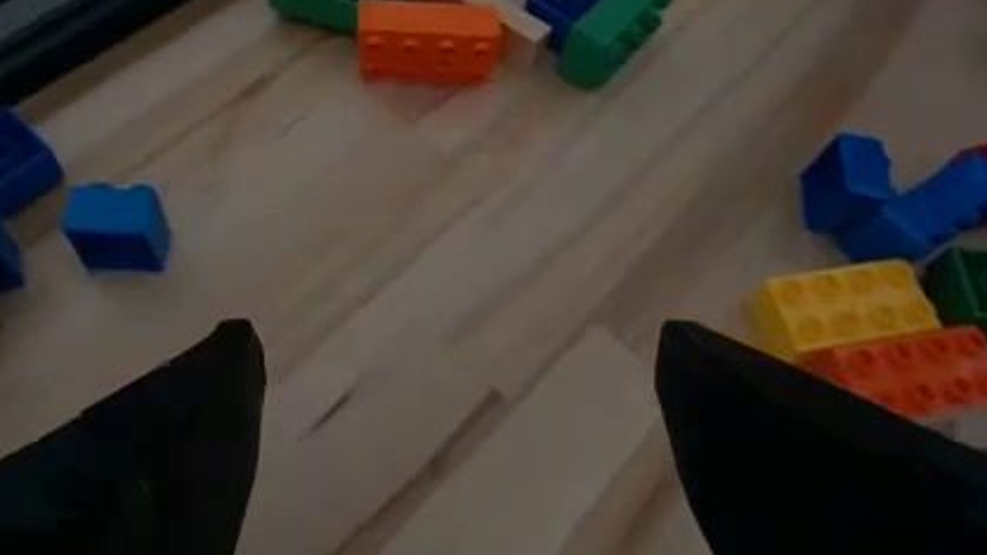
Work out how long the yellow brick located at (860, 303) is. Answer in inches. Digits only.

2.6

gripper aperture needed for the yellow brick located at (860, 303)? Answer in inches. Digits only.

1.2

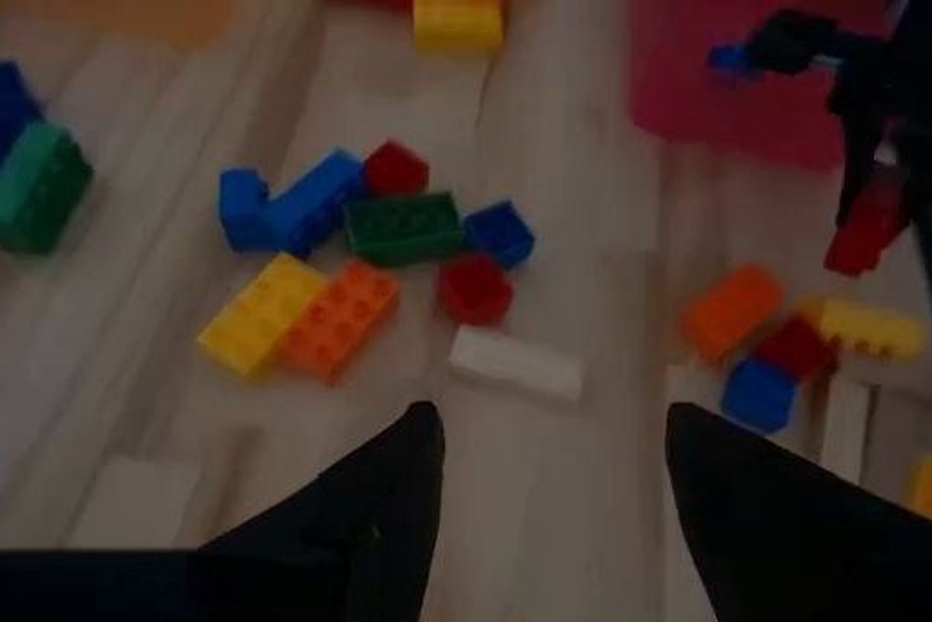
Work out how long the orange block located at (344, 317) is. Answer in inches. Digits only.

2.6

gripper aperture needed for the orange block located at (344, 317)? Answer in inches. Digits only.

1.3

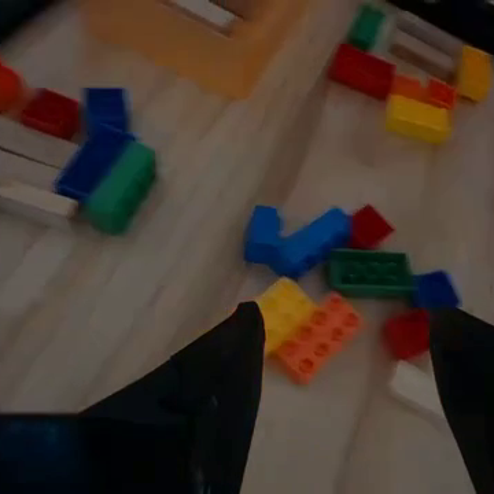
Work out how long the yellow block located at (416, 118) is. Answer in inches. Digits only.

2.6

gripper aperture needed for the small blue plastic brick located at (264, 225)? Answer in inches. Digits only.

0.9

